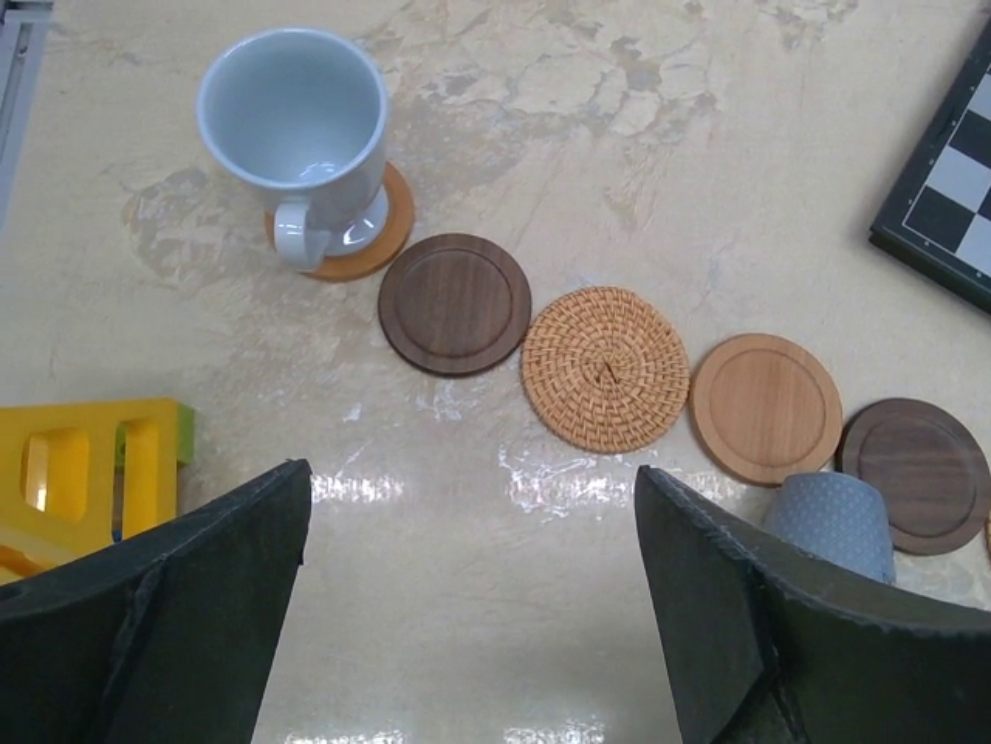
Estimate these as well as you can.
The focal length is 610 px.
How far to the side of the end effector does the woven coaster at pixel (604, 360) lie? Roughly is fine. right 7 cm
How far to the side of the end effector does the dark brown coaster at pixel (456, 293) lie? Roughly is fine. left 2 cm
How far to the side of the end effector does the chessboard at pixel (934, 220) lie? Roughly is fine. right 28 cm
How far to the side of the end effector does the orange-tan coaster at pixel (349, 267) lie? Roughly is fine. left 8 cm
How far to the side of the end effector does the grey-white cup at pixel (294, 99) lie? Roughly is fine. left 10 cm
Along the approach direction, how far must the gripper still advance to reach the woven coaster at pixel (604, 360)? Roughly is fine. 16 cm
